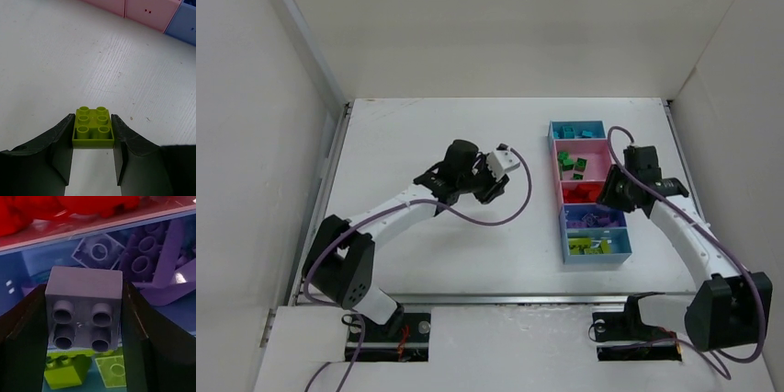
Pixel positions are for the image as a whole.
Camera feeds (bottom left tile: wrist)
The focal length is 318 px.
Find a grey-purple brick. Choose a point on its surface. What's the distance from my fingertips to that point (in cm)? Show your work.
Where the fingertips would meet: pixel (85, 288), depth ~ 14.9 cm
Grey-purple brick: pixel (83, 309), depth ~ 13.0 cm
Ahead = object depth - fingertip depth = 13.0 - 14.9 = -1.9 cm
Right of the fingertips ~ 0.0 cm
Down from the fingertips ~ 0.6 cm
Distance = sqrt(ahead**2 + right**2 + down**2) = sqrt((-1.9)**2 + 0.0**2 + 0.6**2) = 2.0 cm
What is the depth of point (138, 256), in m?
0.220
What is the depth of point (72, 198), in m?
0.189
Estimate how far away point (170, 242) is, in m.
0.208
